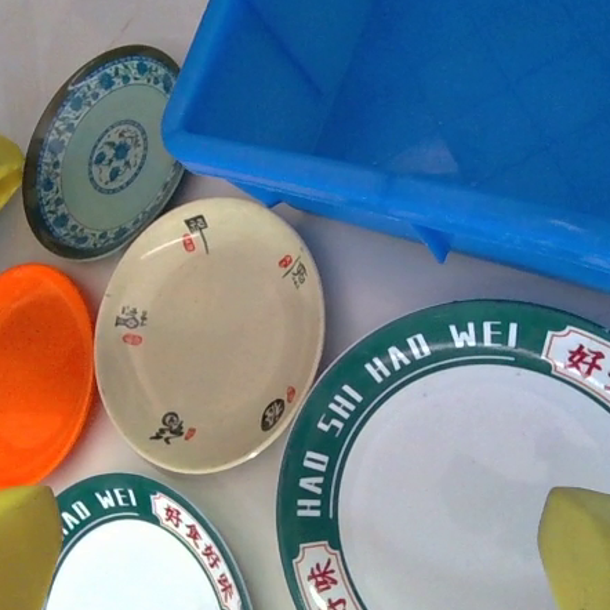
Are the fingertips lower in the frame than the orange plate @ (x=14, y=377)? Yep.
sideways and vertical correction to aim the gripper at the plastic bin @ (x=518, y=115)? 0.101 m right / 0.045 m up.
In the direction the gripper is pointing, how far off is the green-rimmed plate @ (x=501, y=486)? 0.101 m.
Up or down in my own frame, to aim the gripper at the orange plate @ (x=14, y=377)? Down.
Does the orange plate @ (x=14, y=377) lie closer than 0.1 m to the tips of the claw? Nope.
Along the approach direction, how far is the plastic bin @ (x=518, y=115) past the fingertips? 0.197 m.
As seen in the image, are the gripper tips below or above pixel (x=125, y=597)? Above.
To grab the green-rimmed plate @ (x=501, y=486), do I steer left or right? Right.
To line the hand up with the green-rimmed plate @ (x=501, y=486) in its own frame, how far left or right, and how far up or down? 0.084 m right / 0.090 m down.
